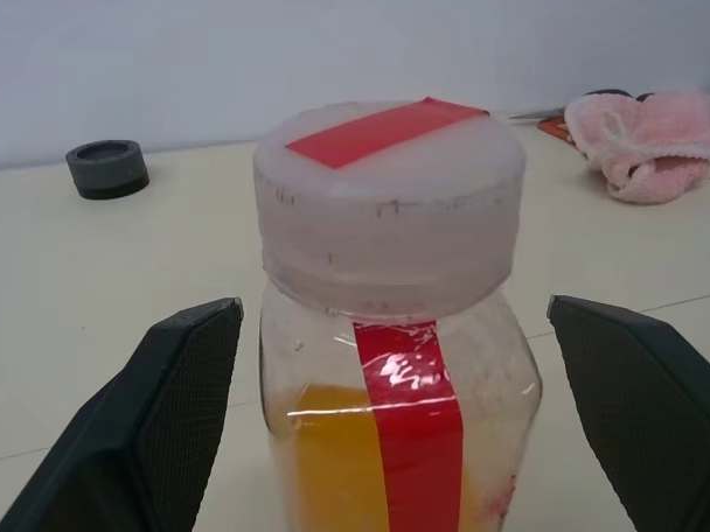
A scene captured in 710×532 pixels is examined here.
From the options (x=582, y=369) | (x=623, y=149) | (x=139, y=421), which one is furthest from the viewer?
(x=623, y=149)

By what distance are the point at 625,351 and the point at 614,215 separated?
0.35m

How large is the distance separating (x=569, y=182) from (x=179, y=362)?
0.44m

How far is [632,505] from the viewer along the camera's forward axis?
0.07 metres

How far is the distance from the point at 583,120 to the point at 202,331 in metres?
0.50

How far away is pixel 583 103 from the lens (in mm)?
491

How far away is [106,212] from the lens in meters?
0.39

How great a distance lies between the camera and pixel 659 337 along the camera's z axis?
7.2 cm

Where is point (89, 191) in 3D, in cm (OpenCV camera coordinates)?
(-23.2, -6.5, 40.6)

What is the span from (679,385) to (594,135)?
0.47 meters

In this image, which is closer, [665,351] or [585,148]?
[665,351]

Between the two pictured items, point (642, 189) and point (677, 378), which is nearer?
point (677, 378)

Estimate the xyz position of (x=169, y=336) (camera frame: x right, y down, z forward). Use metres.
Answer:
(-0.029, 0.011, 0.073)

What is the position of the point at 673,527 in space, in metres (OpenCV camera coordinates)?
(0.045, 0.037, 0.064)

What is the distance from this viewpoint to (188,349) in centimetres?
7.2

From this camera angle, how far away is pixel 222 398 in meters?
0.09

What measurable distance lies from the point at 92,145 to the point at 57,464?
0.45m

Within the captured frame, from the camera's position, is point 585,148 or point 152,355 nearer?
point 152,355

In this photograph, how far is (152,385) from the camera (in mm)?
63

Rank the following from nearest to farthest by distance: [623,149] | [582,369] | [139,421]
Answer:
[139,421], [582,369], [623,149]

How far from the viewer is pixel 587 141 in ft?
1.54

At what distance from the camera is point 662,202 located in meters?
0.39

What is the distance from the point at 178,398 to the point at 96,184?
0.40 metres
